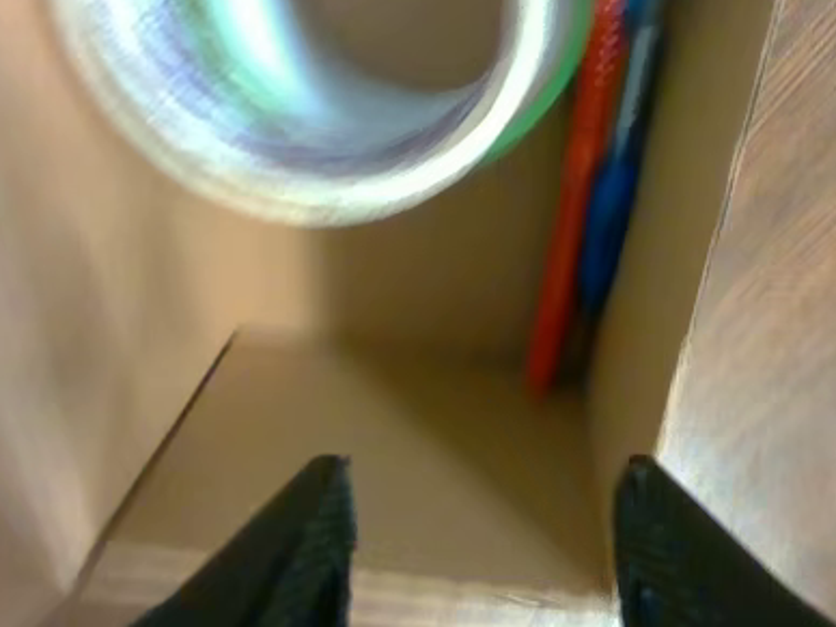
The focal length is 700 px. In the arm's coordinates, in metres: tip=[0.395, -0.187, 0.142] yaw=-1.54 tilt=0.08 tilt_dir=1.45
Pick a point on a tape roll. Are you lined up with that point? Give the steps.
Tape roll: at (307, 143)
Going straight down, the gripper lands at: (527, 155)
Error right in the picture ≈ -0.051 m
Error up in the picture ≈ 0.020 m
Picture right, in the arm's axes = (cos(yaw), sin(yaw)) = (cos(-1.54), sin(-1.54)) = (0.031, -1.000)
Picture up, in the arm's axes = (-sin(yaw), cos(yaw)) = (1.000, 0.031)
Move = error right × picture right + error up × picture up = -0.051 × (0.031, -1.000) + 0.020 × (1.000, 0.031) = (0.018, 0.052) m
New position = tip + move = (0.395, -0.187) + (0.018, 0.052) = (0.413, -0.135) m
Length of the move = √(0.018² + 0.052²) = 0.055 m
Lined up (within 0.02 m)? 0.055 ≥ 0.02, so no
